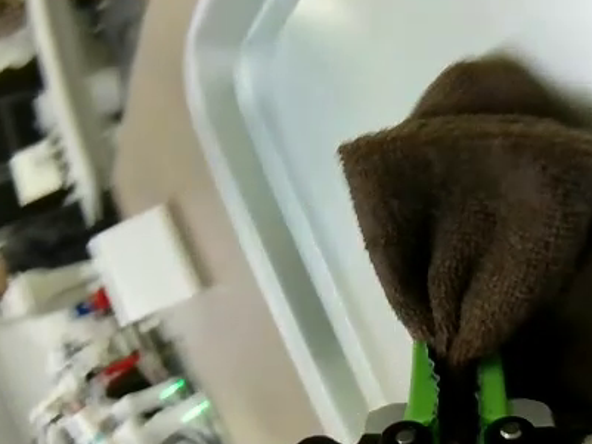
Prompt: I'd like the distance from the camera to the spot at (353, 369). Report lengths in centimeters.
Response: Estimated at 29.3 centimeters.

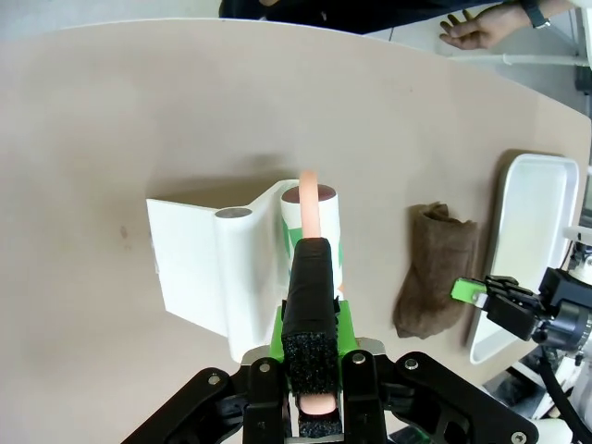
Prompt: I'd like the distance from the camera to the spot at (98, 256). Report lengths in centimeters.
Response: Estimated at 24.3 centimeters.

